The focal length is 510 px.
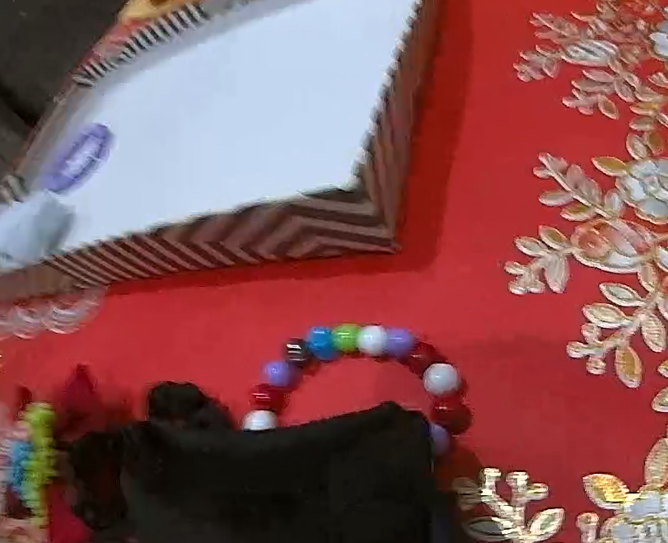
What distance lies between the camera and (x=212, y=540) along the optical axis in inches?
4.58

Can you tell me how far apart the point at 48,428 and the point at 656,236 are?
0.790 ft

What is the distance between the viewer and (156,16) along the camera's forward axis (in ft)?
1.70

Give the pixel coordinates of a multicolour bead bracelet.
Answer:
[370,342]

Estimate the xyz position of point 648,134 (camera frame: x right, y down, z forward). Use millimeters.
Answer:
(113, -57, 159)

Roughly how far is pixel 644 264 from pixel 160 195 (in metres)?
0.24

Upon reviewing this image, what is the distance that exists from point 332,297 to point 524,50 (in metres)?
0.15

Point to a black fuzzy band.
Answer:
(184, 406)

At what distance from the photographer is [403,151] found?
0.607 ft

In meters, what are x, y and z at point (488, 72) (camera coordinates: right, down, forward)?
(0.067, -0.093, 0.212)

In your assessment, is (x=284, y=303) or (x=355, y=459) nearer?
(x=355, y=459)

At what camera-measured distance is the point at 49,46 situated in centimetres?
93.3

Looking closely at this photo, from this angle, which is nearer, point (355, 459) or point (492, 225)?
point (355, 459)

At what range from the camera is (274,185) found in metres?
0.23

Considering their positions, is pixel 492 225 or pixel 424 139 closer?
pixel 492 225

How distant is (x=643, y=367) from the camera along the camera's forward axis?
0.12m

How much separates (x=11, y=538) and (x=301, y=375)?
194 mm

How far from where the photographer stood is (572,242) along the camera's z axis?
0.493 ft

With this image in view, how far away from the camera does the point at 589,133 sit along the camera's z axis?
0.561ft
